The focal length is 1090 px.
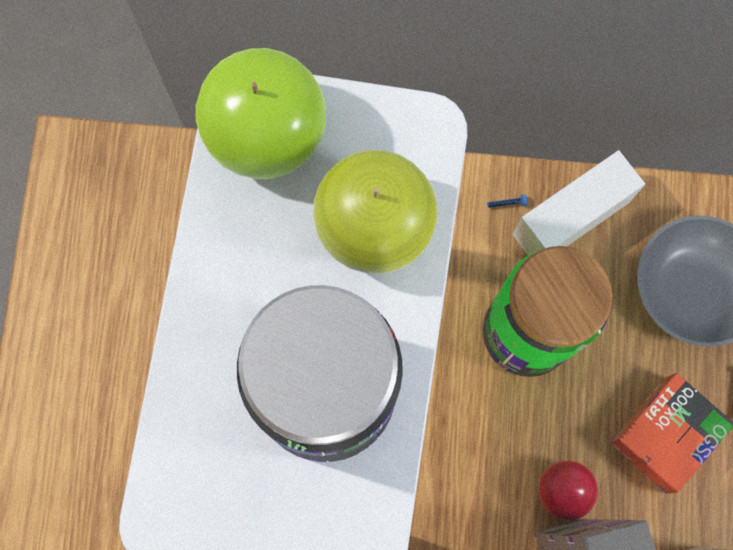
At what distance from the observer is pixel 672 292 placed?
85.0 centimetres

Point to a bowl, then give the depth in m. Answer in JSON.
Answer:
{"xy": [690, 279], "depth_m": 0.853}

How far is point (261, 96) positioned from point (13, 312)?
0.400m

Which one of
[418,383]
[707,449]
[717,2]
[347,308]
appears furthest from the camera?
[717,2]

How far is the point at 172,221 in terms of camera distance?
86.4 centimetres

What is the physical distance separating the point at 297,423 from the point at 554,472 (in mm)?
387

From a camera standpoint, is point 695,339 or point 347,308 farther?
point 695,339

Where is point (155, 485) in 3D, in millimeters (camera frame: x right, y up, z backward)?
(-107, -107, -556)

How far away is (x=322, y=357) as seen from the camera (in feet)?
1.495

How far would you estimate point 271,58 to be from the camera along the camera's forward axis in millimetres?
546

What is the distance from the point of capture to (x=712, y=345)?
81.9 cm

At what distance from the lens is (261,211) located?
0.587 metres

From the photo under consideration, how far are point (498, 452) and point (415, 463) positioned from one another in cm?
28.1

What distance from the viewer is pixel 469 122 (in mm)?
1438

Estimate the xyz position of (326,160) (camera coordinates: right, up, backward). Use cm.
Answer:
(-2.2, 6.2, -59.3)

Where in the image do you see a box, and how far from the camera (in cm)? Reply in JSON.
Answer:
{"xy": [672, 433], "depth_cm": 80.0}

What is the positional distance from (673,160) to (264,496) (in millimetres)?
1102

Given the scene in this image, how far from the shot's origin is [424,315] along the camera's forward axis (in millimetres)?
576

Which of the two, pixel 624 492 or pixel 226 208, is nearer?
pixel 226 208
